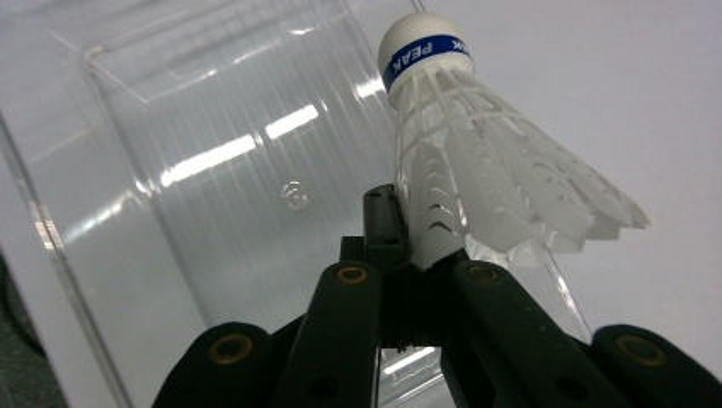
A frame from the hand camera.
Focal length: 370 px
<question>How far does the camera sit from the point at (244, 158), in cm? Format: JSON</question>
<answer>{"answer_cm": 20.5}</answer>
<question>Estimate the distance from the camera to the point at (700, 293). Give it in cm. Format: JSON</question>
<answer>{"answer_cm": 21.8}</answer>
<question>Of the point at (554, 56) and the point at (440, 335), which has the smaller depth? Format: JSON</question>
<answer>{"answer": "point at (440, 335)"}</answer>
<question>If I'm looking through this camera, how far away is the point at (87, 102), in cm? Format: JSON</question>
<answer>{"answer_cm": 20.0}</answer>
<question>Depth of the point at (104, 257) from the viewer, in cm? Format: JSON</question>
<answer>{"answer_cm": 19.6}</answer>
